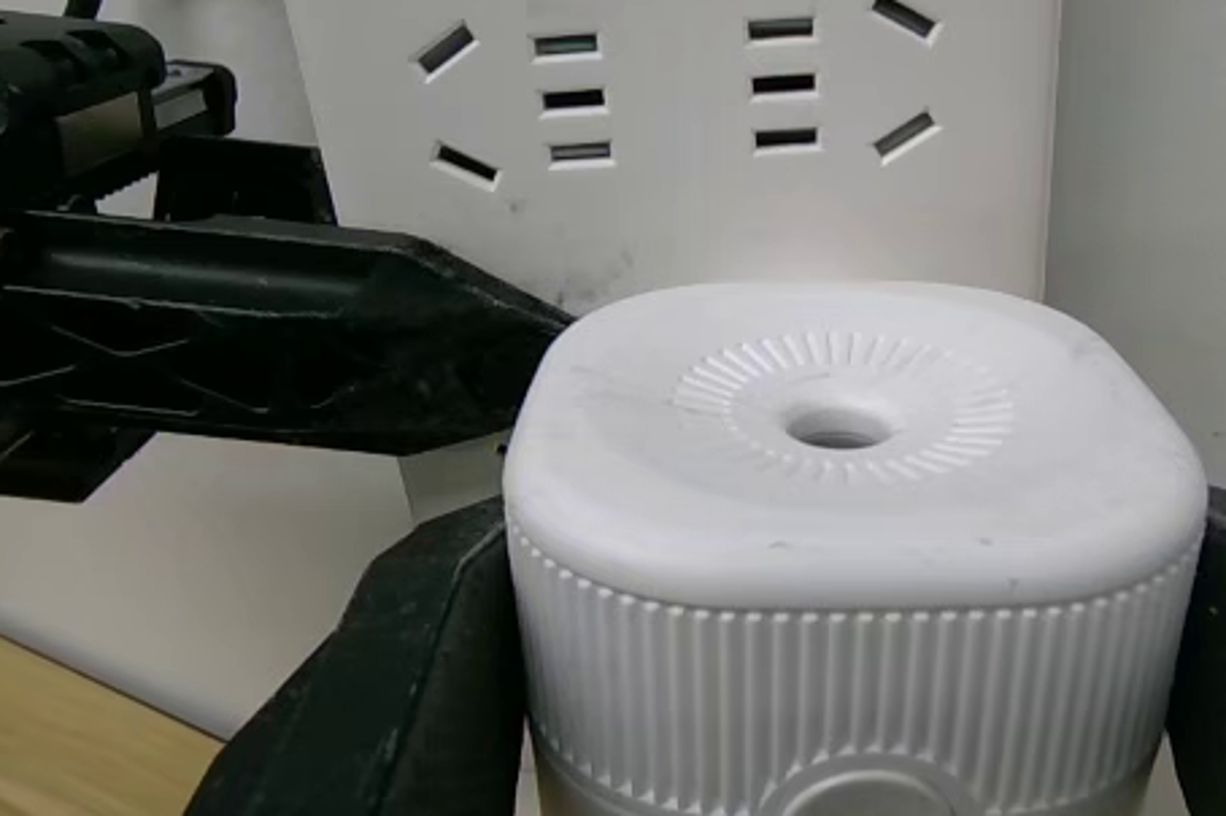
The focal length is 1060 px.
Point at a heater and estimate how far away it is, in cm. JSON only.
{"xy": [857, 584], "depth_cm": 7.0}
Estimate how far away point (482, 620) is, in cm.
8.0
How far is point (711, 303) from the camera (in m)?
0.113
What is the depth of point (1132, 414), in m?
0.089
